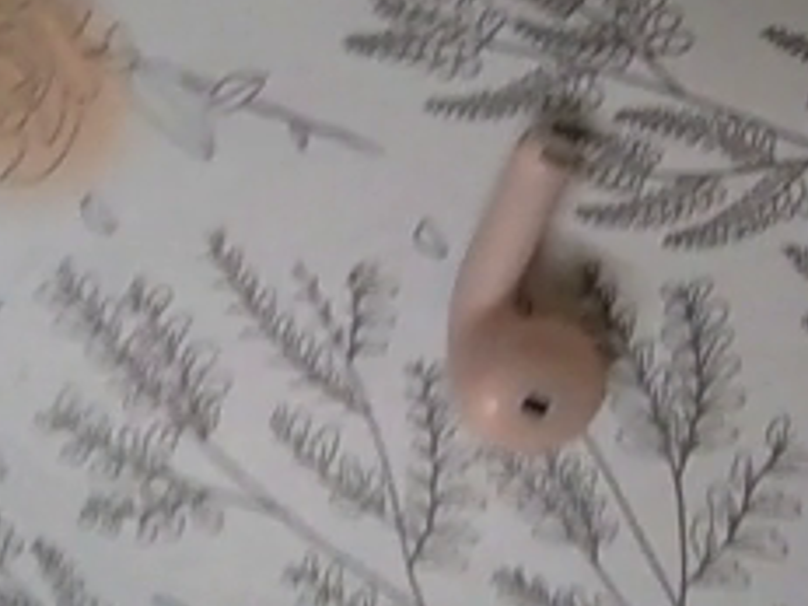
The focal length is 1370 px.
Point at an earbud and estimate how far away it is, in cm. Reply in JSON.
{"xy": [526, 373], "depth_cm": 13.7}
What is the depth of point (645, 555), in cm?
15.2
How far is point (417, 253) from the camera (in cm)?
14.6
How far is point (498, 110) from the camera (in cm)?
13.9
